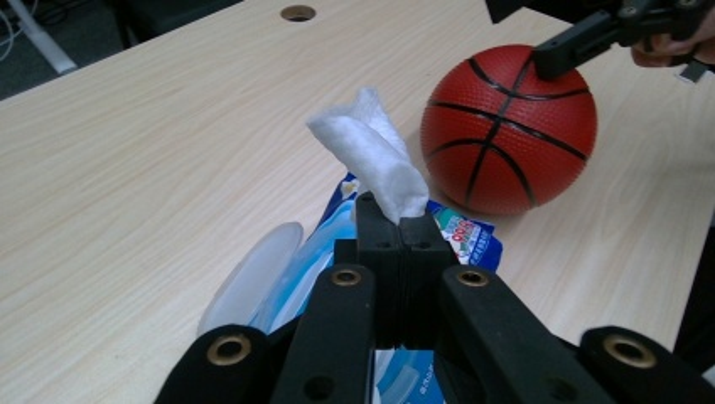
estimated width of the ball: 11.4 centimetres
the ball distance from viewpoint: 23.5 centimetres
